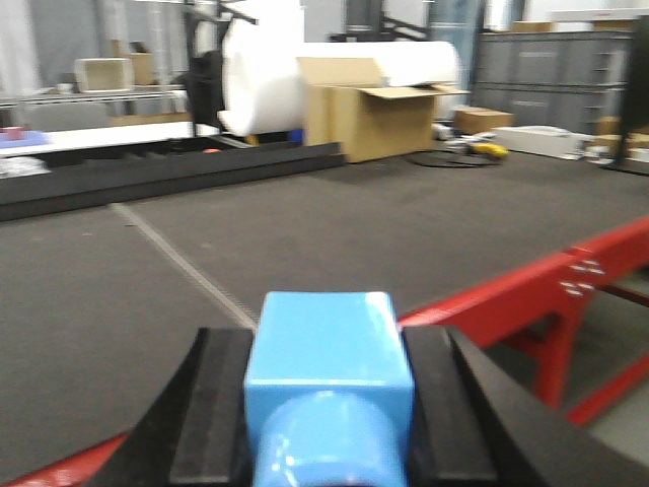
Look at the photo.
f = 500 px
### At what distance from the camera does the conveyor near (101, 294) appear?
about 32.3 in

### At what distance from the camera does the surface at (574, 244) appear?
about 39.8 in

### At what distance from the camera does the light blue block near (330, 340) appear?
about 4.0 in

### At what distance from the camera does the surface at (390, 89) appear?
about 62.3 in

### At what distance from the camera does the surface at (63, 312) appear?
about 30.0 in

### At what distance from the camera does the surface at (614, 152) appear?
about 63.6 in

